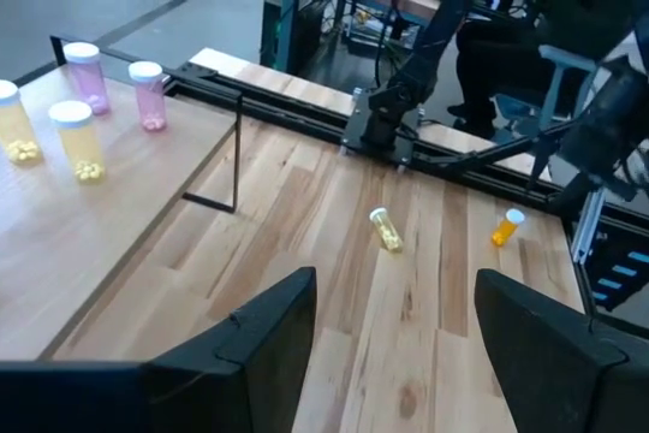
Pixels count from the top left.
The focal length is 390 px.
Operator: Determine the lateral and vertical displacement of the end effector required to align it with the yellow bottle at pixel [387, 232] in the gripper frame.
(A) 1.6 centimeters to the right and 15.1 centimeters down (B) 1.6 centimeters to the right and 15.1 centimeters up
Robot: (A) 1.6 centimeters to the right and 15.1 centimeters down
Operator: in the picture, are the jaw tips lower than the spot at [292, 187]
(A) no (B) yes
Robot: (B) yes
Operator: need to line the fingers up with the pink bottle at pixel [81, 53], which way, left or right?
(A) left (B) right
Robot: (A) left
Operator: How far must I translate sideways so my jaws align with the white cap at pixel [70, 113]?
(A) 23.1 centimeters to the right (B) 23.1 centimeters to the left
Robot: (B) 23.1 centimeters to the left
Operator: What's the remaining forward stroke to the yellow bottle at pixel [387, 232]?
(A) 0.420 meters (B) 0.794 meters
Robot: (A) 0.420 meters
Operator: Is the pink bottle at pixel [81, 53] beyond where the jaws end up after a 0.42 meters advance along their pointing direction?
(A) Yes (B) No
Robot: (B) No
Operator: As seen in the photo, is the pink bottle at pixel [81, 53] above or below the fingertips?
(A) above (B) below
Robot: (A) above
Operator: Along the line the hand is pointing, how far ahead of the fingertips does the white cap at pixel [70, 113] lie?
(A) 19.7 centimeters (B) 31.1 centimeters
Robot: (A) 19.7 centimeters
